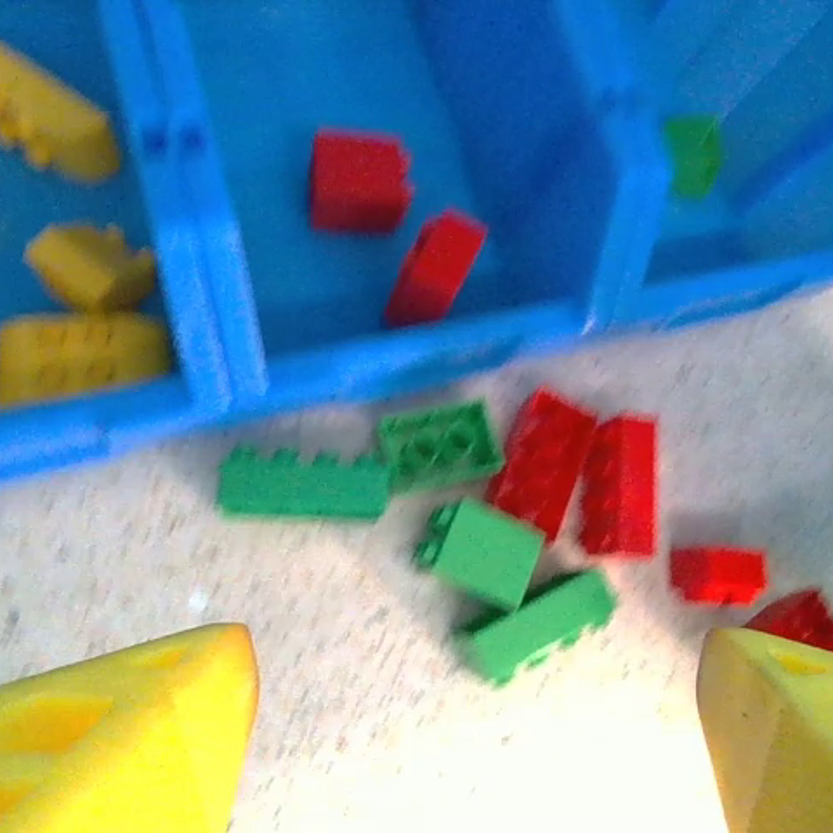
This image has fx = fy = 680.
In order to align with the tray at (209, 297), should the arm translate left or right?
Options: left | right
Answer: left
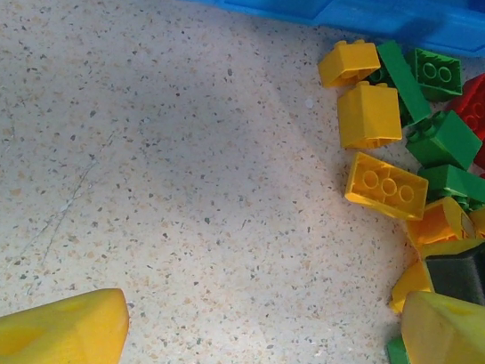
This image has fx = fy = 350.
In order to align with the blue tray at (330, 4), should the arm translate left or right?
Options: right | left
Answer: right
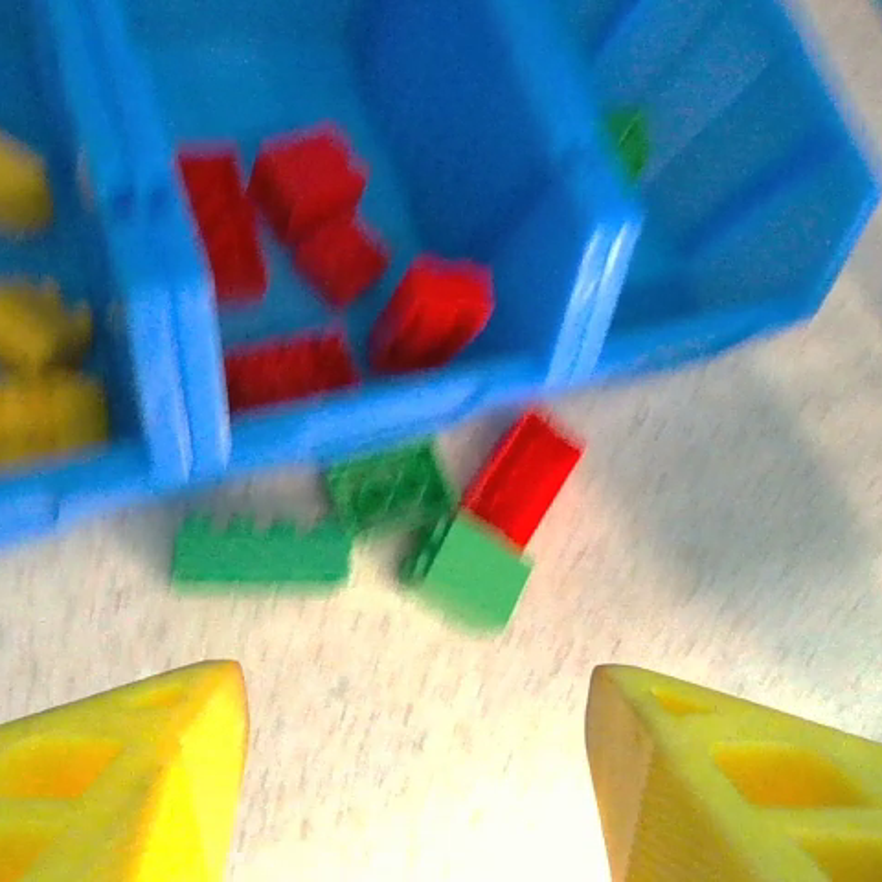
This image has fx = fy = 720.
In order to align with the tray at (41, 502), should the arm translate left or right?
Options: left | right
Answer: left
